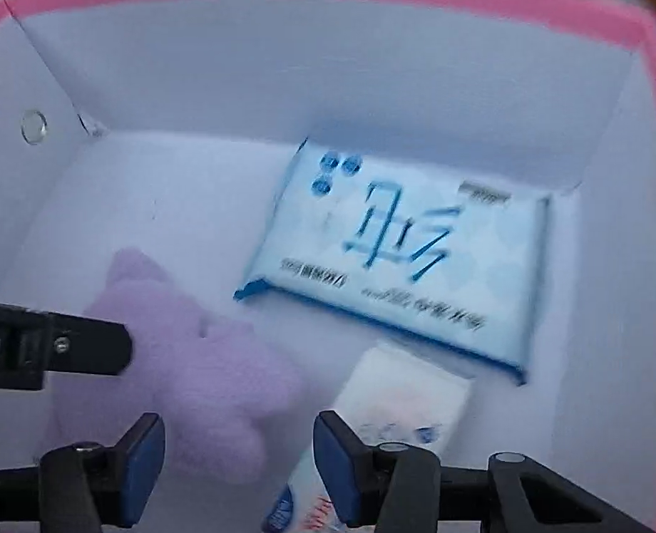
Is the surface at 638,442 nearer the camera than the surface at 545,491, or is it the reverse? -> the surface at 545,491
Is the surface at 632,333 nearer the camera than the surface at 427,373, or is it the reverse? -> the surface at 632,333
Is the surface at 103,202 nearer the camera than the surface at 455,357, or is it the reverse? -> the surface at 455,357
distance camera the surface at 54,19
Answer in millimeters. -> approx. 211 millimetres
what is distance between the surface at 455,357 and the surface at 427,373
Answer in millimeters. -> approx. 20 millimetres
How far is it from the surface at 638,442 over to the surface at 632,333 (millimeters)? -> approx. 36 millimetres
Taking depth into account, what's the distance between the surface at 103,202 and the surface at 54,19 (millimeters)? -> approx. 103 millimetres
